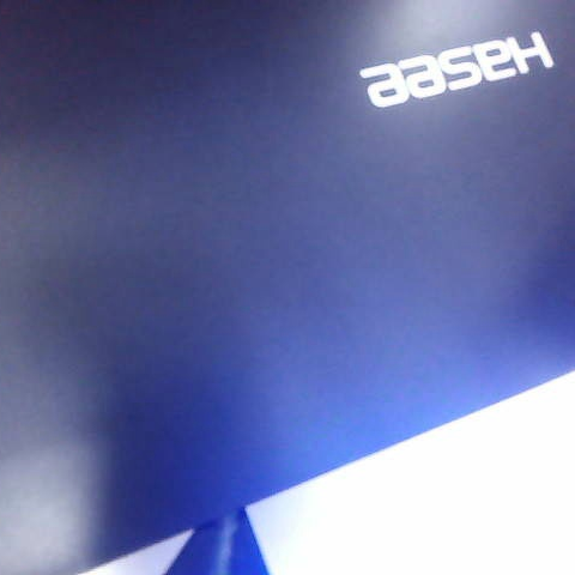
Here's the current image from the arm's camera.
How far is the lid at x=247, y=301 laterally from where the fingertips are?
Right by 2mm

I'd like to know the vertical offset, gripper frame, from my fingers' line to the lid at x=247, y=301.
Up by 21mm

